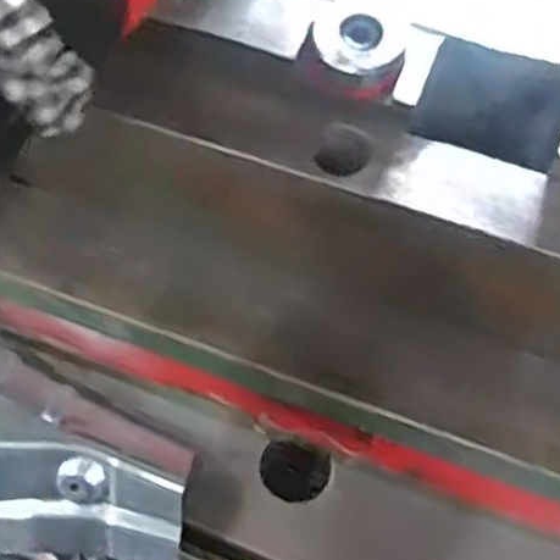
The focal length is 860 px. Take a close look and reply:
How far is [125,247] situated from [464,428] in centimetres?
22.6

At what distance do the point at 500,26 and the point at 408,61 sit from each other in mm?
112

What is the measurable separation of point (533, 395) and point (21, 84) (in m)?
0.323

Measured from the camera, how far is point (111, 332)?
0.541 m

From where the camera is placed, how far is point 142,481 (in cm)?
55.1

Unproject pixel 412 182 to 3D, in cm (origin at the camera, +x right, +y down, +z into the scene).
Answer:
(6.3, -4.6, 43.1)

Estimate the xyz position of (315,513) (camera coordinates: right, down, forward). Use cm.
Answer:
(2.4, 16.2, 59.1)

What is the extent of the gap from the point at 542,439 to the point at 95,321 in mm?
271

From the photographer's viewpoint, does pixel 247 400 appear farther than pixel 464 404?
Yes

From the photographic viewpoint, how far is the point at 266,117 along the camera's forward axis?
0.455 m

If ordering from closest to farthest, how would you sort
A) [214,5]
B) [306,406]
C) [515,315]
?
[214,5]
[515,315]
[306,406]

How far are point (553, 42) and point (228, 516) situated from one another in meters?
0.364

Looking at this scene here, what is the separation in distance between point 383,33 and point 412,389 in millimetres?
207

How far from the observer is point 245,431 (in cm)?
60.3

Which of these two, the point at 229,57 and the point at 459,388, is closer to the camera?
the point at 229,57

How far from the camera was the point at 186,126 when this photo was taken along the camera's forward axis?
46.3 centimetres

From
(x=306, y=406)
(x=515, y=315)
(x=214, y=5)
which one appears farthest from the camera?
(x=306, y=406)

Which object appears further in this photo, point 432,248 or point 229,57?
point 432,248

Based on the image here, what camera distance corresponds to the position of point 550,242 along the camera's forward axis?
1.374ft

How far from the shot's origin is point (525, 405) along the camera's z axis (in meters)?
0.493

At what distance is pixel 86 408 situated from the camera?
0.600 metres

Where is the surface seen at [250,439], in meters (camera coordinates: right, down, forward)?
(-0.021, 0.114, 0.603)

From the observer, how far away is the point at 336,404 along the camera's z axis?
1.854 feet
